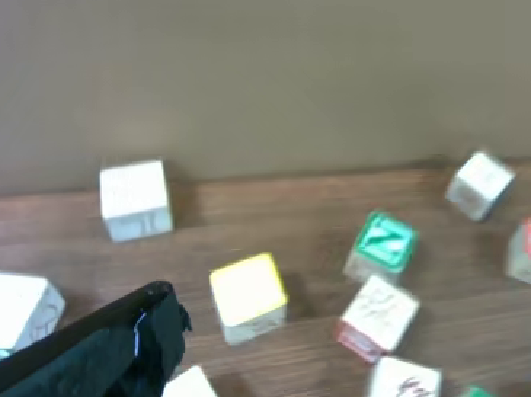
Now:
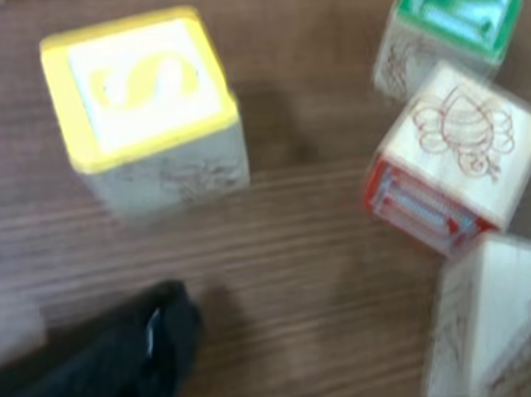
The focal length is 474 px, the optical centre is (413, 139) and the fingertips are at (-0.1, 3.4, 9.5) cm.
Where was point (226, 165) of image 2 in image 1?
[276, 322]
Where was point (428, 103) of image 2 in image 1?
[364, 294]
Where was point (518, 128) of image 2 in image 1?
[404, 306]
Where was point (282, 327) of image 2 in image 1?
out of view
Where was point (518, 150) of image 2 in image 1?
[403, 316]
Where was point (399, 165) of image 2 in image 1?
[350, 323]
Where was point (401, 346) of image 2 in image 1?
out of view
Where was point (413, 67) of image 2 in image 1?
[363, 269]
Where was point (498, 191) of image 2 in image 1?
[391, 335]
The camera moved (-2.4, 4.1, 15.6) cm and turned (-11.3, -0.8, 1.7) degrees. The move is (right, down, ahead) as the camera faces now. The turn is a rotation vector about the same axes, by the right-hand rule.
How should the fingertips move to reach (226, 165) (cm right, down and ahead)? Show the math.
Match in image 1: (276, 322)
Lens distortion: small
With the camera's turn undone = (276, 322) rotated by (11.3, 0.8, -1.7) degrees = (294, 224)
Shift in x = 294 − 226 = 68 px
Pixels from centre = 294 − 413 = -119 px
Depth = (focal length × move right − pixels from centre × move ahead) ÷ shift = (474 × (-2.4) − (-119) × 15.6) ÷ 68 = (-1137.6 − (-1856.4)) ÷ 68 = 718.8 ÷ 68 = 10.6 cm
Right of the camera = (x − centre x) × depth ÷ focal length = (226 − 413) × 10.6 ÷ 474 = -4.2 cm
Down from the camera = (y − centre y) × depth ÷ focal length = (165 − 139) × 10.6 ÷ 474 = 0.6 cm
Offset = (right, down, depth) − fingertips = (-4.2, 0.6, 10.6) − (-0.1, 3.4, 9.5) = (-4.1, -2.8, 1.1) cm
Would closing now pinch that exact spot? no
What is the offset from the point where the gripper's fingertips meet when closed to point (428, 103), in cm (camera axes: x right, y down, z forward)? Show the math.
Match in image 1: (364, 294)
Lens distortion: small
With the camera's turn undone = (364, 294) rotated by (11.3, 0.8, -1.7) degrees = (376, 197)
Shift in y = 197 − 103 = 94 px
Pixels from centre = 197 − 139 = 58 px
Depth = (focal length × move down − pixels from centre × move ahead) ÷ shift = (474 × 4.1 − 58 × 15.6) ÷ 94 = (1943.4 − 904.8) ÷ 94 = 1038.6 ÷ 94 = 11.0 cm
Right of the camera = (x − centre x) × depth ÷ focal length = (428 − 413) × 11.0 ÷ 474 = 0.3 cm
Down from the camera = (y − centre y) × depth ÷ focal length = (103 − 139) × 11.0 ÷ 474 = -0.8 cm
Offset = (right, down, depth) − fingertips = (0.3, -0.8, 11.0) − (-0.1, 3.4, 9.5) = (0.4, -4.2, 1.5) cm
Would closing now pinch that exact spot? no
